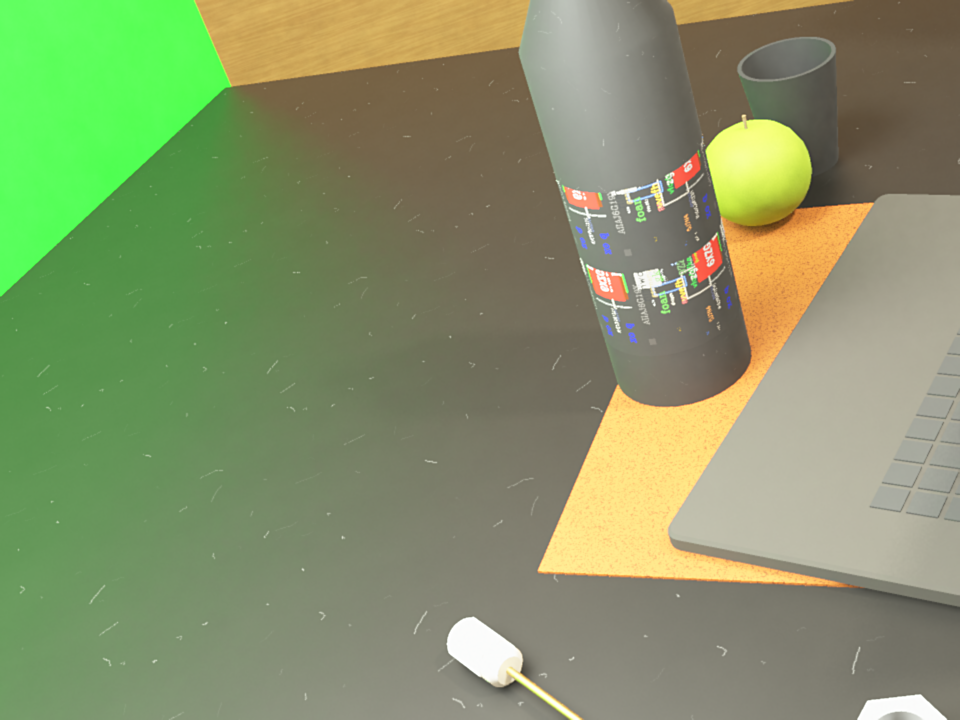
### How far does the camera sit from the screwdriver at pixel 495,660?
Approx. 67.0cm.

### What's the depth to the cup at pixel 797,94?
Approx. 96.3cm.

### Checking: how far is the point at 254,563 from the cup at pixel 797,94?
Approx. 50.6cm.

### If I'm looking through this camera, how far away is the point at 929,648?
Approx. 62.3cm.

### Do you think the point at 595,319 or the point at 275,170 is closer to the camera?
The point at 595,319.

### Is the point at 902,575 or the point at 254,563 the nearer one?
The point at 902,575.

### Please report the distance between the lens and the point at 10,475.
Approx. 100.3cm.

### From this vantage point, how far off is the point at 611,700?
Approx. 65.4cm.

